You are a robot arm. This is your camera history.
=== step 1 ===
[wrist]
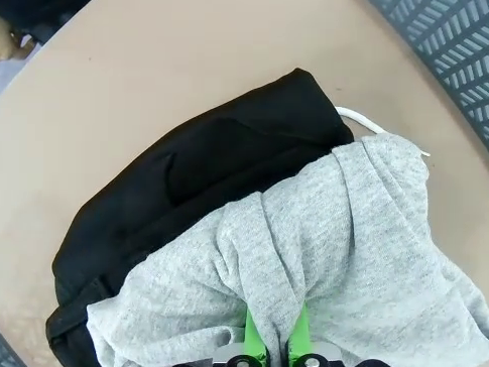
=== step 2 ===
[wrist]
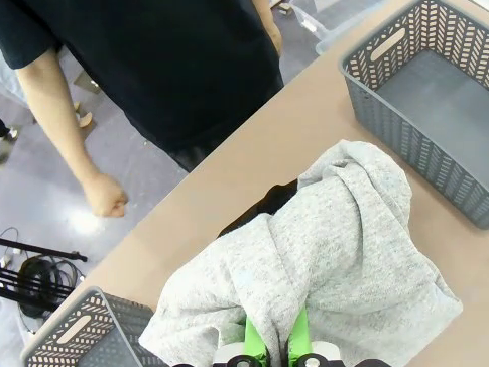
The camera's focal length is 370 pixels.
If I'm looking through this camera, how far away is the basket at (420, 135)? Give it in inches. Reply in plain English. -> Estimated at 15.8 inches.
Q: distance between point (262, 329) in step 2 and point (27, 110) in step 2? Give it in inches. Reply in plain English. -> It comes to 121.1 inches.
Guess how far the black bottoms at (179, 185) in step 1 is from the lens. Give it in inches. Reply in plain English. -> Maybe 7.6 inches.
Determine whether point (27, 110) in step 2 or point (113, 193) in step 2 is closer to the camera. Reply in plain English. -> point (113, 193) in step 2
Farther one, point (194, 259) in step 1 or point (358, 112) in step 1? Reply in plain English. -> Probably point (358, 112) in step 1.
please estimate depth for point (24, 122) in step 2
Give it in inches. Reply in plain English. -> About 98.6 inches.
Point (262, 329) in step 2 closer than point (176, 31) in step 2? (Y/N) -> Y
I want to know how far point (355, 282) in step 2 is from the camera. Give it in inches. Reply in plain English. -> Close to 5.4 inches.
